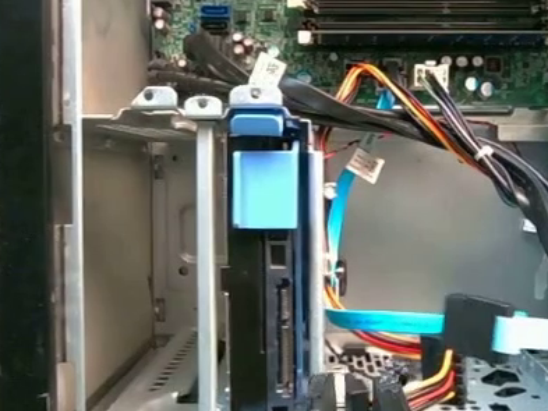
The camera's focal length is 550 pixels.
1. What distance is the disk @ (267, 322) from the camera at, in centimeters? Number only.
19.4
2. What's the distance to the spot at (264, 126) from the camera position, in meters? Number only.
0.182
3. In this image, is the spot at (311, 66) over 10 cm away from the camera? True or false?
True
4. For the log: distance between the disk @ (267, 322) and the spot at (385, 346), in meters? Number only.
0.063
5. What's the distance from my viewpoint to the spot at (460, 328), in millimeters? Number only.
130
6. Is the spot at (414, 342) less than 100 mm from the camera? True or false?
False
